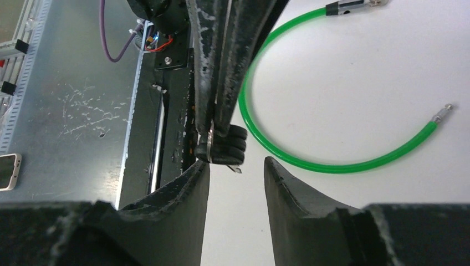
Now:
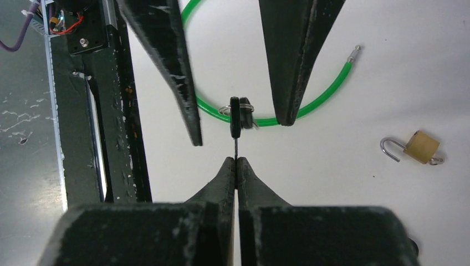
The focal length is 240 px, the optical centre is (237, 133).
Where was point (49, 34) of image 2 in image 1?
[143, 50]
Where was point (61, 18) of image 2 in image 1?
[156, 37]
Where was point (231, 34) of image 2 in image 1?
[303, 71]
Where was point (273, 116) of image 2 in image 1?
[331, 164]
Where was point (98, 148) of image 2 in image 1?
[156, 156]
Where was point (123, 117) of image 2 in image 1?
[184, 132]
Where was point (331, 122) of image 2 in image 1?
[399, 185]
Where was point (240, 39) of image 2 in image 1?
[310, 77]
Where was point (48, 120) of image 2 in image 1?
[124, 122]
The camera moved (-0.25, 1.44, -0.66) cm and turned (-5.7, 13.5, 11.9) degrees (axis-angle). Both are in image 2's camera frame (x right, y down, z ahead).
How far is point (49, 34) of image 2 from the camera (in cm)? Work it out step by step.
In image 1: (143, 50)
Lens distortion: small
Corrected for the turn = (143, 50) rotated by (5.7, -13.5, -11.9) degrees = (42, 40)
Shift in x = 42 − 49 = -7 px, too small to triangulate
Depth ≈ 43.0 cm
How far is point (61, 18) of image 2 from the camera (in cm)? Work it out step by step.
In image 1: (156, 37)
Lens distortion: small
Corrected for the turn = (156, 37) rotated by (5.7, -13.5, -11.9) degrees = (55, 22)
Shift in x = 55 − 61 = -6 px, too small to triangulate
Depth ≈ 42.7 cm
